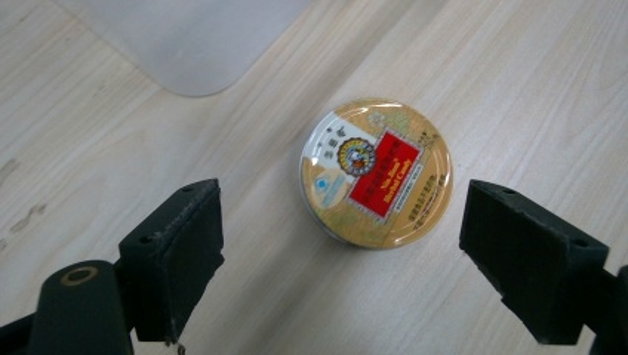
Question: Width of the small round tin please. [m] A rough figure will do. Tell me briefly.
Answer: Just about 0.07 metres.

